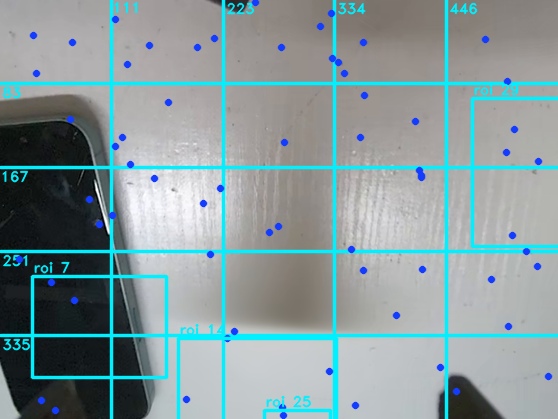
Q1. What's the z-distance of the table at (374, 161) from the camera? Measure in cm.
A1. about 19.3 cm

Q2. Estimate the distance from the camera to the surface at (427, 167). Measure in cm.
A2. about 19.4 cm

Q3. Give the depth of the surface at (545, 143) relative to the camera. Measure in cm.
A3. about 18.7 cm

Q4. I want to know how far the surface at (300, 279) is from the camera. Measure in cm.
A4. about 21.8 cm

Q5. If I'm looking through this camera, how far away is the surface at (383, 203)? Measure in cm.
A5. about 20.1 cm

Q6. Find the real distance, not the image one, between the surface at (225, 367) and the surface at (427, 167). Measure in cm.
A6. about 13.0 cm

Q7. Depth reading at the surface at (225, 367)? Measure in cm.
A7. about 24.0 cm

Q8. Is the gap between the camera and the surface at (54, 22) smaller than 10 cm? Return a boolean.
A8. false

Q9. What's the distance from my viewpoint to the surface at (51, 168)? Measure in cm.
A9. about 19.2 cm

